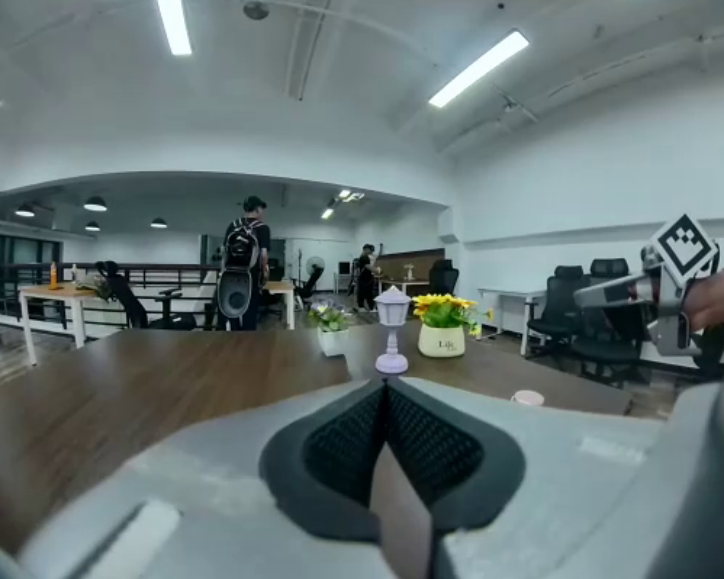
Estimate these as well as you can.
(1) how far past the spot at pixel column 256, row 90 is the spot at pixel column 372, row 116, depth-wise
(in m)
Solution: 0.60
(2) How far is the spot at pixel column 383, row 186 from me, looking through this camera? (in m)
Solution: 2.97
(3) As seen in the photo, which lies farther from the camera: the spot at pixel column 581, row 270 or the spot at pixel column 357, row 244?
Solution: spot at pixel column 357, row 244
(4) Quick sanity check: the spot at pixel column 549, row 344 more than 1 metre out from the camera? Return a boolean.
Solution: true
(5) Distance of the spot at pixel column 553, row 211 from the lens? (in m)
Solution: 1.98
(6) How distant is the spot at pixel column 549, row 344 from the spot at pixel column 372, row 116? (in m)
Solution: 4.01
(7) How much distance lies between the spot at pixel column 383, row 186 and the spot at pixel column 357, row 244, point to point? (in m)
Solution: 2.55
